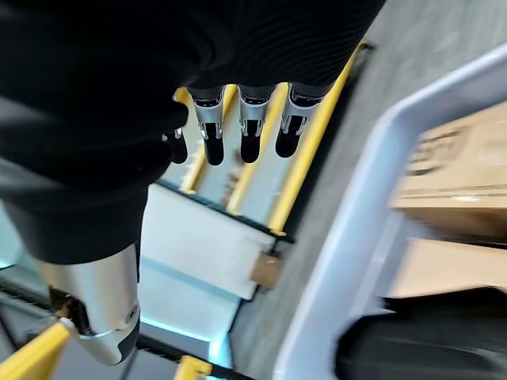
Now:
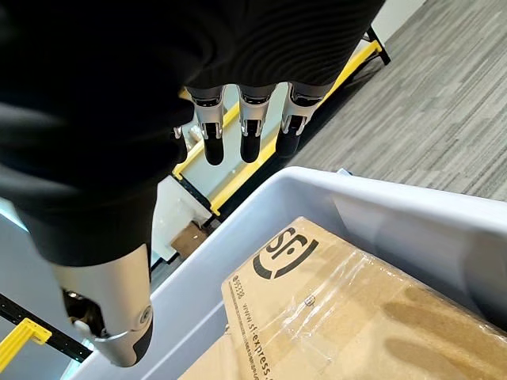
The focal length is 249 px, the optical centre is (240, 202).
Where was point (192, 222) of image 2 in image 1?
[262, 252]
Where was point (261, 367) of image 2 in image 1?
out of view
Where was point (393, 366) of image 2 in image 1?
out of view
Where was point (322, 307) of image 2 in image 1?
out of view
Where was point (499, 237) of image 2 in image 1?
out of view
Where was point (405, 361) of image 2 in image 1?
out of view
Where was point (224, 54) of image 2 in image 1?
on the gripper
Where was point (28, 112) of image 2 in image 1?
on the gripper
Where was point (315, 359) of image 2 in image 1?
out of view
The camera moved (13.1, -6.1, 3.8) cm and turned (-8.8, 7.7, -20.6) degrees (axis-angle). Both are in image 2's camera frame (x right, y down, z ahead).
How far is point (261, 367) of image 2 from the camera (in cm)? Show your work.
Match in image 1: out of view, so can't triangulate
Depth by eye ≈ 13.8 cm
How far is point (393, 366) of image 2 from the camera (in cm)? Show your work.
Match in image 1: out of view, so can't triangulate
Depth by eye ≈ 9.6 cm
